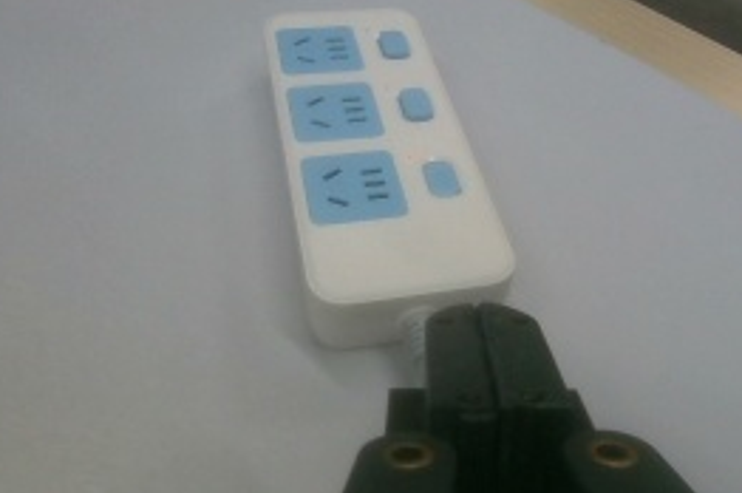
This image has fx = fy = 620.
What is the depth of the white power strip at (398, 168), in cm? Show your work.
Actual size ≈ 7.0 cm
Endpoints: (290, 185), (472, 157)
Size in pixels = √((472 - 290)² + (185 - 157)²) = 184 px
Depth = focal length × actual size / size in pixels = 620 × 7.0 / 184 = 23.6 cm
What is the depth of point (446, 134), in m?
0.242
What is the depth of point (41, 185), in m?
0.246
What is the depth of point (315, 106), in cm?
24.3
